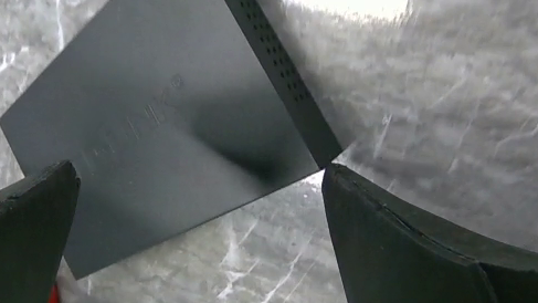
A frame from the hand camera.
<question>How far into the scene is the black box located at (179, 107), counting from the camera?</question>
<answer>171 millimetres.</answer>
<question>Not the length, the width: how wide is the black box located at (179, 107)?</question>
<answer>98 millimetres.</answer>
